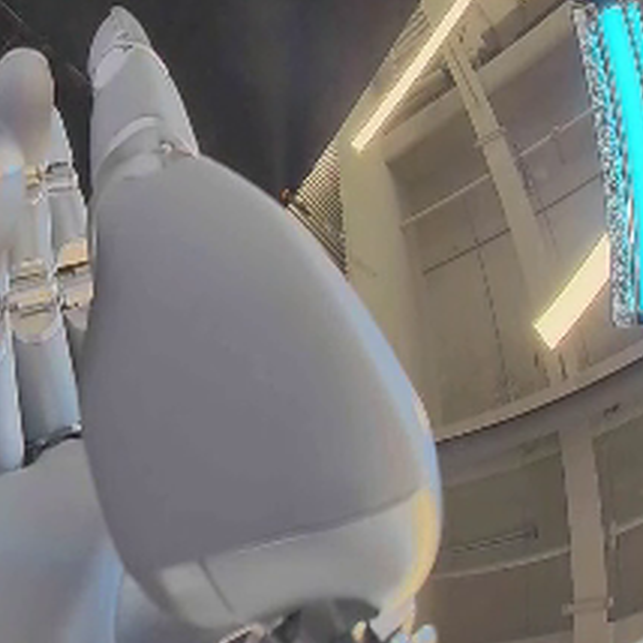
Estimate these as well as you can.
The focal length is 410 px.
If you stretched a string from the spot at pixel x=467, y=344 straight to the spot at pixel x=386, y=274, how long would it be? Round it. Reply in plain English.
My estimate is 64 cm.
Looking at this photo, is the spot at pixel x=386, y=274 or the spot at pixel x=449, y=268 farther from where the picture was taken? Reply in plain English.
Probably the spot at pixel x=449, y=268.
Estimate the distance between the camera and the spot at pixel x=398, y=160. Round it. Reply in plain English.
296 cm or so.
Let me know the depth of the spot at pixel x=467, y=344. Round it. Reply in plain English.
Approximately 247 cm.
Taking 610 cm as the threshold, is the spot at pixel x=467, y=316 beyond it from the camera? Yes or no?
no
